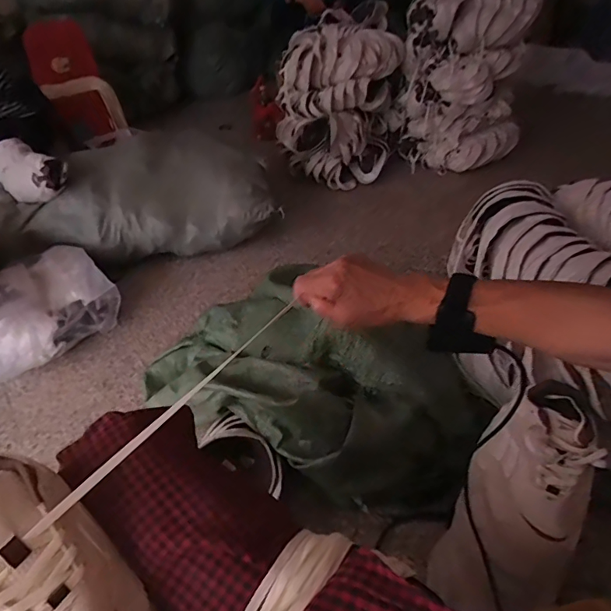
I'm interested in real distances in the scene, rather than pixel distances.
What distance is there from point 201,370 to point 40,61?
6.427 ft

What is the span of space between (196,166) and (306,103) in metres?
0.506

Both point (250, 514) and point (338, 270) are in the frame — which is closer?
point (250, 514)

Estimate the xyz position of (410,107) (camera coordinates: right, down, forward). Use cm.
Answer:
(37.8, -71.5, 166.3)

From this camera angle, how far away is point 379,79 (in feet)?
4.901

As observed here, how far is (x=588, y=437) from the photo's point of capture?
642 millimetres

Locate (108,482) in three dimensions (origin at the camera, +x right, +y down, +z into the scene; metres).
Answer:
(-0.185, 0.165, 0.423)

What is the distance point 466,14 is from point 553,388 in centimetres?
116.8

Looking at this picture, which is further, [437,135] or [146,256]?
[437,135]

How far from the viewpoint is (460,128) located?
1622 millimetres

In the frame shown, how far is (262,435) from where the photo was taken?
80.1 centimetres

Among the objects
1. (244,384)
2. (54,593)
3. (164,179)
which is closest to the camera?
(54,593)

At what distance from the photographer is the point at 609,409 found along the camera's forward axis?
2.233ft

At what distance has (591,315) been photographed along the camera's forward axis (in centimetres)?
37.3

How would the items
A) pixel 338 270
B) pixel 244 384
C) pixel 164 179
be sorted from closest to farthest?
pixel 338 270, pixel 244 384, pixel 164 179

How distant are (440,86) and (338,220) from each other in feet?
1.957

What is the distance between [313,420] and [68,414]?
64.0 cm

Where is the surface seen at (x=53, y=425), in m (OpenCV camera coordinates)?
(-0.565, 0.268, 1.007)

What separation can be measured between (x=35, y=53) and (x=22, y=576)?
7.576 ft

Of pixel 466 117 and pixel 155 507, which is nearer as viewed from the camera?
pixel 155 507

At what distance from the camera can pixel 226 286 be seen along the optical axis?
1341mm

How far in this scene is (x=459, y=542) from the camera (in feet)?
2.330

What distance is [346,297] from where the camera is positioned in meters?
0.482
